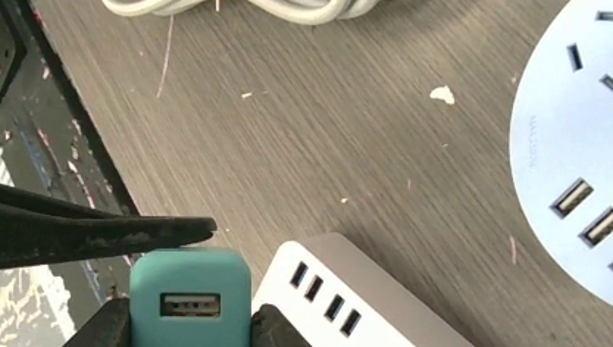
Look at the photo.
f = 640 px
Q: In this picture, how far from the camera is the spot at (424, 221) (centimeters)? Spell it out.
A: twenty-seven centimetres
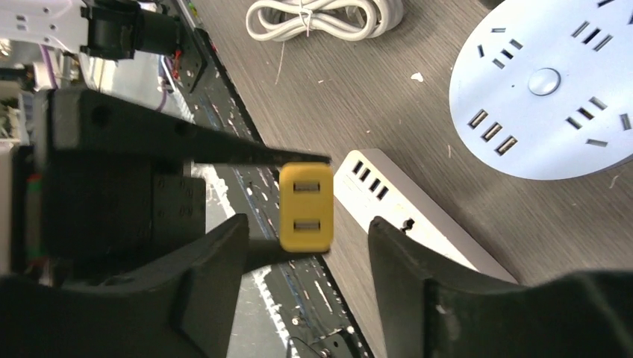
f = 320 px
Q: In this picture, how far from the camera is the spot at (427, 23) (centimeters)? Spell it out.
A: twenty-five centimetres
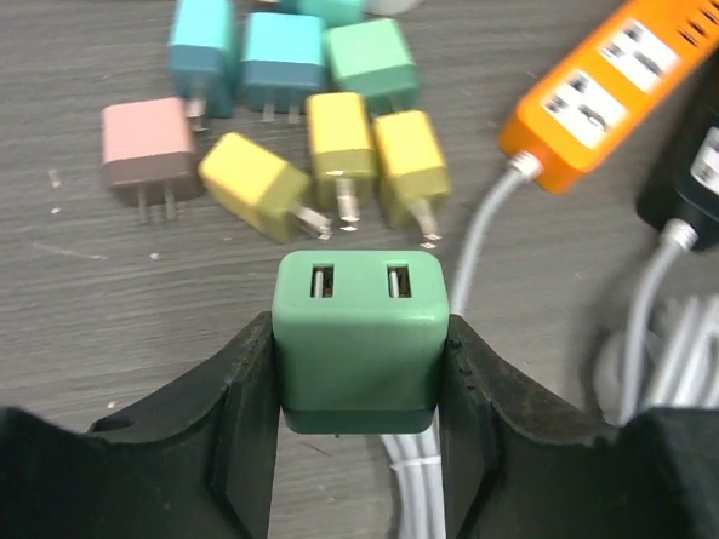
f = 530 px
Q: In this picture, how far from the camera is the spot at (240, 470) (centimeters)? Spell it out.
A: nine centimetres
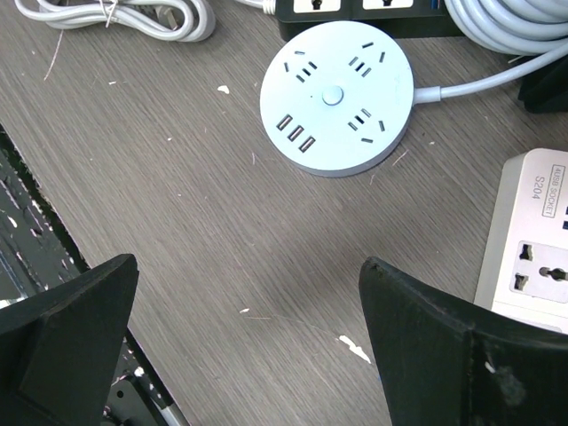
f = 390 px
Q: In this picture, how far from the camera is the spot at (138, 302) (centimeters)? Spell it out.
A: thirty-two centimetres
